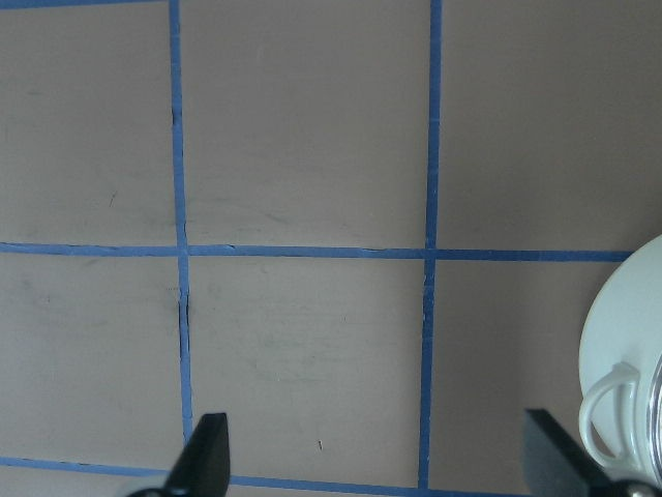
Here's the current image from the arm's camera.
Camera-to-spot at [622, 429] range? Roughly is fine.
Maybe 34 centimetres.

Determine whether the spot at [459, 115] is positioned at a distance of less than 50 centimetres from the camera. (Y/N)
Y

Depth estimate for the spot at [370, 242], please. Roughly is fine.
Close to 44 centimetres.

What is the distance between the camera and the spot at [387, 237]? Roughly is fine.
It's roughly 44 centimetres from the lens.

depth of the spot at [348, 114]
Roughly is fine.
Roughly 43 centimetres.

